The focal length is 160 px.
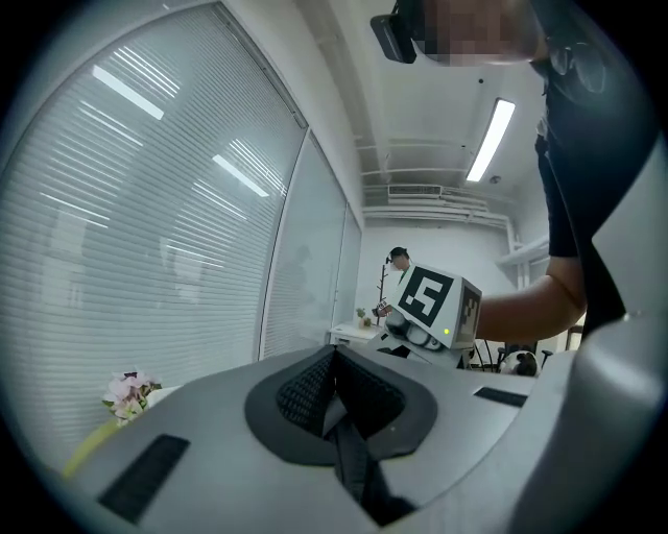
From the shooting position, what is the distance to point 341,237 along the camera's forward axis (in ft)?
6.119

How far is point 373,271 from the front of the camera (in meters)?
2.860

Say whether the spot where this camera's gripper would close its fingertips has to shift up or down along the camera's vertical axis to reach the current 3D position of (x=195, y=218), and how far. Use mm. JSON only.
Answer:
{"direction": "up", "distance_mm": 233}

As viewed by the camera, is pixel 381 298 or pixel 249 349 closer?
pixel 249 349

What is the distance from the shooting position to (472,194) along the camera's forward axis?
208.7cm

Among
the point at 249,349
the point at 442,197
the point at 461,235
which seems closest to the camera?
the point at 249,349

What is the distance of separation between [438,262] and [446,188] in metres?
1.329

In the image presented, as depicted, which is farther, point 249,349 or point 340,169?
point 340,169

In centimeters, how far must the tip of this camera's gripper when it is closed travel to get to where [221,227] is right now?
68.2

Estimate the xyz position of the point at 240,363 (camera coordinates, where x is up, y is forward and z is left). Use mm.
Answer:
(-489, 660, 478)

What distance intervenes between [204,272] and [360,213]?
2526 millimetres

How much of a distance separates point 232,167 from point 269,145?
0.306 metres

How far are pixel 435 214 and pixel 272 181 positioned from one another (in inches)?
107.56

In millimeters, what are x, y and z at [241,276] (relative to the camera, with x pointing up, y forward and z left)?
(-42, 672, 432)

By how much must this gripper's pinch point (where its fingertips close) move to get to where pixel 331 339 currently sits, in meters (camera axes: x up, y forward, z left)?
(-0.745, 1.548, 0.040)

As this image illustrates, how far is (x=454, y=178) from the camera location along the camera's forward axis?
218.9cm

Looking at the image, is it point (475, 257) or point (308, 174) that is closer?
point (308, 174)

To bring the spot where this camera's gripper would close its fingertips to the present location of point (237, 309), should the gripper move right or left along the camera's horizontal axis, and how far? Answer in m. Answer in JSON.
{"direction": "left", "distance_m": 0.460}

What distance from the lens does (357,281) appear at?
2.851 m

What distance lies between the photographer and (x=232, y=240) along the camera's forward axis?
0.611m

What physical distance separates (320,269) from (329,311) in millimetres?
518

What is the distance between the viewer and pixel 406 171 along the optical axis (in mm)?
2406

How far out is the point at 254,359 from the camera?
74.5cm

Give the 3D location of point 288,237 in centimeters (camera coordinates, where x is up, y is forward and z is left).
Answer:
(19.3, 95.1, 28.5)

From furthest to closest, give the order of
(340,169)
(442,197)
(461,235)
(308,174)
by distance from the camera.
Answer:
1. (461,235)
2. (442,197)
3. (340,169)
4. (308,174)

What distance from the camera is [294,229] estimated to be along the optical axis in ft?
3.303

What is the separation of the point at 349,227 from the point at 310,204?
40.86 inches
